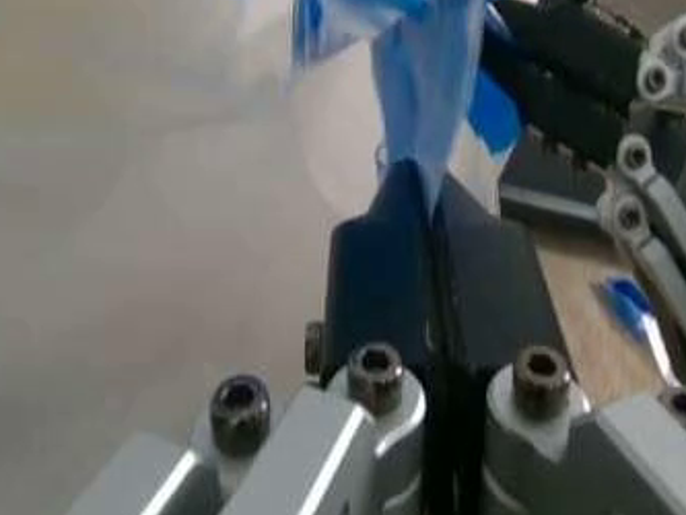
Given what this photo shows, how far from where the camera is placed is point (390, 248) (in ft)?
0.379

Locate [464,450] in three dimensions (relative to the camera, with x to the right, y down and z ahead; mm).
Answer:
(18, 21, 98)

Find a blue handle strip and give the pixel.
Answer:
(421, 85)

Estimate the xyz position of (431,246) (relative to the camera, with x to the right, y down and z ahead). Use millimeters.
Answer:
(16, -2, 120)

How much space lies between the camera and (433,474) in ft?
0.332

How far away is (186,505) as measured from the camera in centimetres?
7.7

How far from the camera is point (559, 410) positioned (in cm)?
8.7

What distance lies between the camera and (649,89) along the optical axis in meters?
0.181

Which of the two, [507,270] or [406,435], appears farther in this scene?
[507,270]

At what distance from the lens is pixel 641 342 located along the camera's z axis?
0.977 metres

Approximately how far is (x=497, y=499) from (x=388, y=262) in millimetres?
36

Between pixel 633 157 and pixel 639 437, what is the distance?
129 millimetres

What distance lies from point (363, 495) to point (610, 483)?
0.093 feet

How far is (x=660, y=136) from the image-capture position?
0.616 ft

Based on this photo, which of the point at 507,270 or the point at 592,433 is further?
the point at 507,270

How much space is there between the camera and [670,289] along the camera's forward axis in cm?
18.4

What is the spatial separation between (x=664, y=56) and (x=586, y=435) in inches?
5.24
